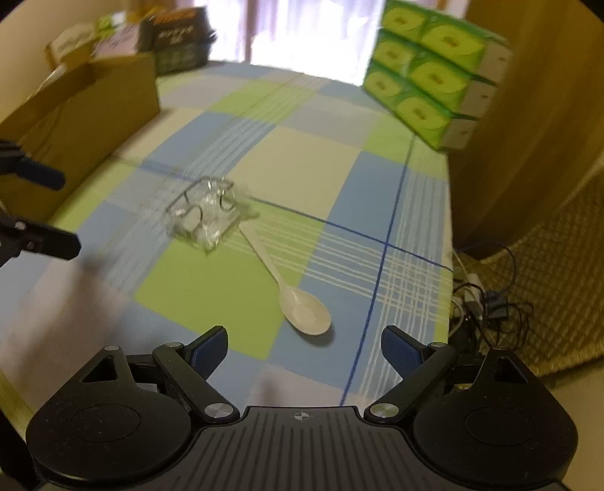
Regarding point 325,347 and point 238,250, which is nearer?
point 325,347

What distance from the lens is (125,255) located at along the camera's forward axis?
273 mm

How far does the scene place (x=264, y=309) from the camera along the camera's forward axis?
0.851 feet

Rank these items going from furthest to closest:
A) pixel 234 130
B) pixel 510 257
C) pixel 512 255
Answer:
pixel 510 257
pixel 512 255
pixel 234 130

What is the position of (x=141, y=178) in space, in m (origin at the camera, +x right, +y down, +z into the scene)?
(-0.227, -0.116, 0.341)

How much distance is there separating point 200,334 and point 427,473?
233 mm

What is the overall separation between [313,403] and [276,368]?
0.044 meters

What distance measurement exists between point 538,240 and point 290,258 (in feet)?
2.352

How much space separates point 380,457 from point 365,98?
2.108ft

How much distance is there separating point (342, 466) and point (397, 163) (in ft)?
1.446

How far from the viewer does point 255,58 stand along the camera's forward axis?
1.296m

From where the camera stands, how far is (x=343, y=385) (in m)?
0.226

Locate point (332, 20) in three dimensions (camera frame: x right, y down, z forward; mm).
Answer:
(155, -1215, 1033)

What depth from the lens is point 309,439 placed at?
4.9cm

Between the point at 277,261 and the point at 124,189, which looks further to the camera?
the point at 124,189

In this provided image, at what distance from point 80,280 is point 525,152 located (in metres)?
0.933

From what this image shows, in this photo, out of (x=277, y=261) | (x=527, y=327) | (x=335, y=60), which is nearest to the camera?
(x=277, y=261)

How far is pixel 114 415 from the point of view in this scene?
0.047 m

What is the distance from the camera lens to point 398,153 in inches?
16.89

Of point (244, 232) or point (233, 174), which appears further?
point (233, 174)

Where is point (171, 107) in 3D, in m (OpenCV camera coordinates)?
(-0.257, -0.301, 0.453)

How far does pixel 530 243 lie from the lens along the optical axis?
23.59 inches

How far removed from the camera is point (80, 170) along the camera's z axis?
31.5cm
